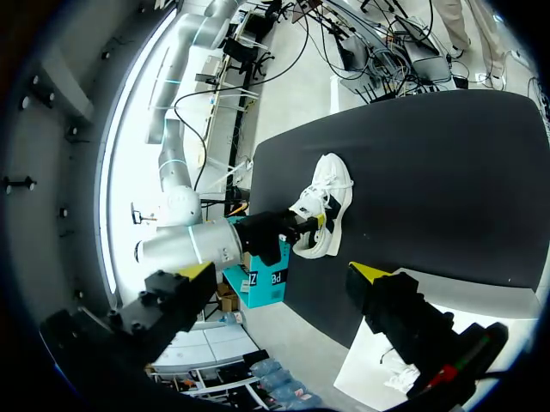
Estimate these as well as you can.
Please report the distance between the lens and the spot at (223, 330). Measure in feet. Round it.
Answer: 9 ft.
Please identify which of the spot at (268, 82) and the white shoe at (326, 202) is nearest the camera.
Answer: The white shoe at (326, 202).
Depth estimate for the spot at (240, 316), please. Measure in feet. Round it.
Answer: 9 ft.
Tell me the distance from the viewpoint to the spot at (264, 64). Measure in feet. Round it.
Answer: 9 ft.
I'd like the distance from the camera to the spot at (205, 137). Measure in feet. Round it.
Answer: 9 ft.
